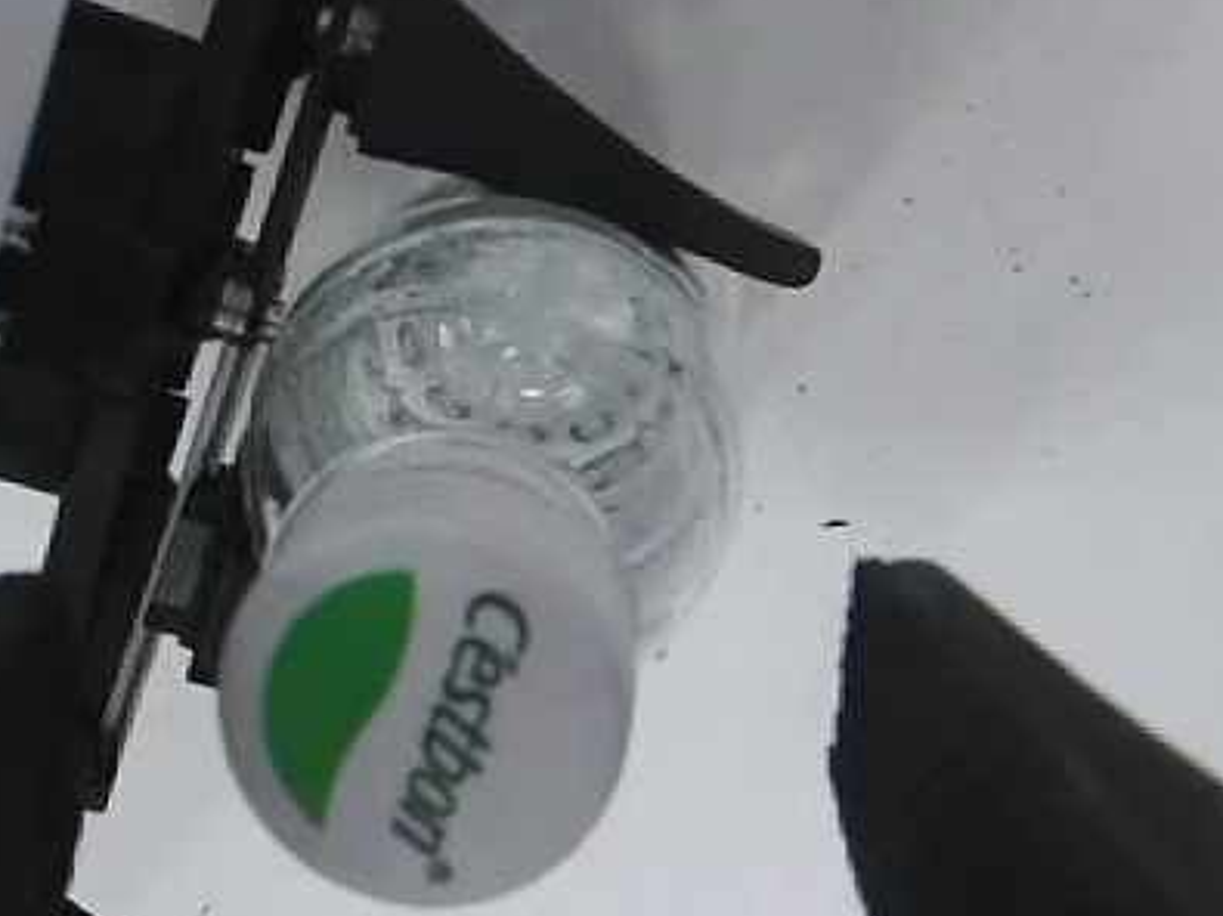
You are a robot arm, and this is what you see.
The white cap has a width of 1.2 in.
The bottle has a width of 2.1 in.
